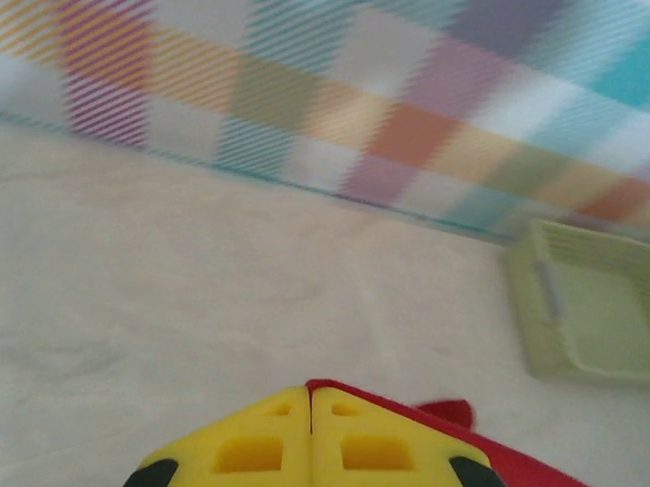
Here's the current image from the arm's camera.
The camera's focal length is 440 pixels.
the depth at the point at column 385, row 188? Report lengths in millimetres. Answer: 616 mm.
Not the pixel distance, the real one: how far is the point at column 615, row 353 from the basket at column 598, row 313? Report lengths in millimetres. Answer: 62 mm.
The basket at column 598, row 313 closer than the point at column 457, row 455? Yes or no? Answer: No.
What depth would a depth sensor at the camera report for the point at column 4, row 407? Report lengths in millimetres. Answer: 355 mm.
